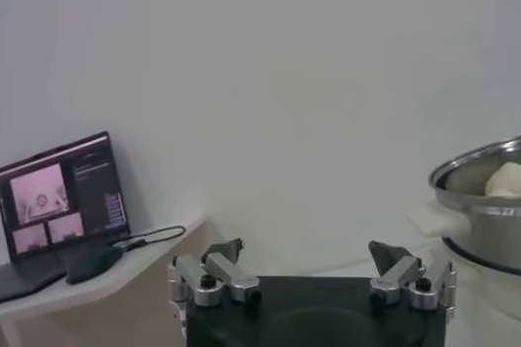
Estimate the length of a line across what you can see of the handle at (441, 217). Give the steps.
Physical size ~ 6.0 cm
Opposite edges: (408, 220), (465, 216)
Size in pixels = sqrt((465 - 408)**2 + (220 - 216)**2) = 57 px
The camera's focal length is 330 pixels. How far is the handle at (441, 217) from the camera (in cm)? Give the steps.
Depth = focal length * physical size / size in pixels = 330 * 6.0 / 57 = 34.7 cm
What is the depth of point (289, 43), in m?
0.72
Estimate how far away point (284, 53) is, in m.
0.73
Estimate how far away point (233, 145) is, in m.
0.77
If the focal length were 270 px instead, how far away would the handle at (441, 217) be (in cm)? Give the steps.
Depth = focal length * physical size / size in pixels = 270 * 6.0 / 57 = 28.4 cm
